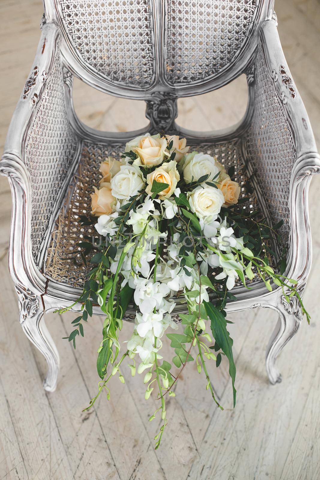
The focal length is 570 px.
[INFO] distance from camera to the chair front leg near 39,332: 40.8 inches
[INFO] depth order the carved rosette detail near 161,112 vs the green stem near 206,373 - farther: The carved rosette detail
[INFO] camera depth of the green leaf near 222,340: 35.3 inches
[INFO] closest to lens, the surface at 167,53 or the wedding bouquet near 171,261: The wedding bouquet near 171,261
